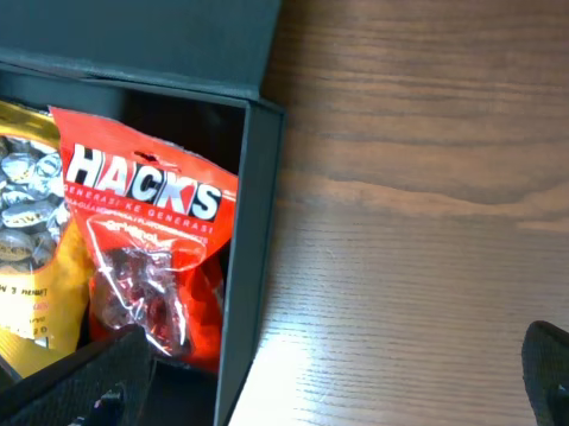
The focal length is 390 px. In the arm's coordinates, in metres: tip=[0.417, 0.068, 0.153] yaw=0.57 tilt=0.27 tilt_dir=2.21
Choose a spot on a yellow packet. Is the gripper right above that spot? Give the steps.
Yellow packet: at (23, 265)
Spot straight below the gripper: (336, 225)
Gap right in the image ≈ -0.180 m
Gap up in the image ≈ -0.015 m
Image right, in the arm's axes = (cos(yaw), sin(yaw)) = (cos(0.57), sin(0.57)) = (0.842, 0.540)
Image up, in the arm's axes = (-sin(yaw), cos(yaw)) = (-0.540, 0.842)
Move = gap right × image right + gap up × image up = -0.180 × (0.842, 0.540) + (-0.015) × (-0.540, 0.842) = (-0.143, -0.110) m
Target = tip + move = (0.417, 0.068) + (-0.143, -0.110) = (0.274, -0.042) m
Length of the move = √((-0.143)² + (-0.110)²) = 0.180 m
Lined up (within 0.02 m)? 0.180 ≥ 0.02, so no
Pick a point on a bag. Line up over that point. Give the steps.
Bag: at (150, 195)
Spot straight below the gripper: (336, 225)
Gap right in the image ≈ -0.103 m
Gap up in the image ≈ 0.025 m
Image right, in the arm's axes = (cos(yaw), sin(yaw)) = (cos(0.57), sin(0.57)) = (0.842, 0.540)
Image up, in the arm's axes = (-sin(yaw), cos(yaw)) = (-0.540, 0.842)
Move = gap right × image right + gap up × image up = -0.103 × (0.842, 0.540) + 0.025 × (-0.540, 0.842) = (-0.100, -0.035) m
Target = tip + move = (0.417, 0.068) + (-0.100, -0.035) = (0.317, 0.033) m
Length of the move = √((-0.100)² + (-0.035)²) = 0.106 m
Lined up before moving (within 0.02 m)? 0.106 ≥ 0.02, so no
